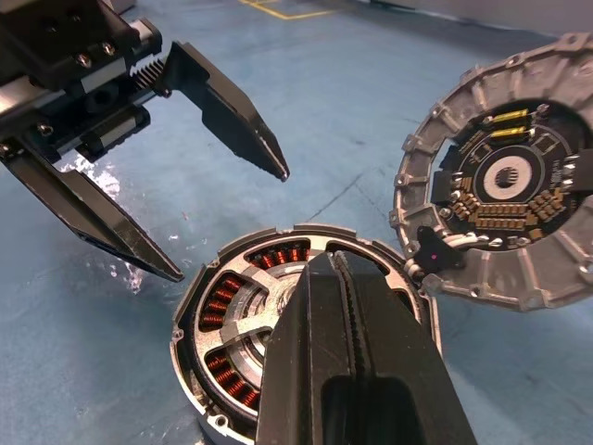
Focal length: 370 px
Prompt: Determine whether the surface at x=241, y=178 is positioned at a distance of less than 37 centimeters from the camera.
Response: Yes

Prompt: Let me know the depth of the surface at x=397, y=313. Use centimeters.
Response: 7.2 centimeters

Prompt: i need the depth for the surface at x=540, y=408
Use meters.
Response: 0.137 meters

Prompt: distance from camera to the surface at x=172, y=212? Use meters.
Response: 0.234 meters

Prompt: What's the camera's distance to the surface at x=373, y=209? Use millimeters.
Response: 235 millimeters

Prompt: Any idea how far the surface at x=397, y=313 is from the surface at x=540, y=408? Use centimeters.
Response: 11.1 centimeters

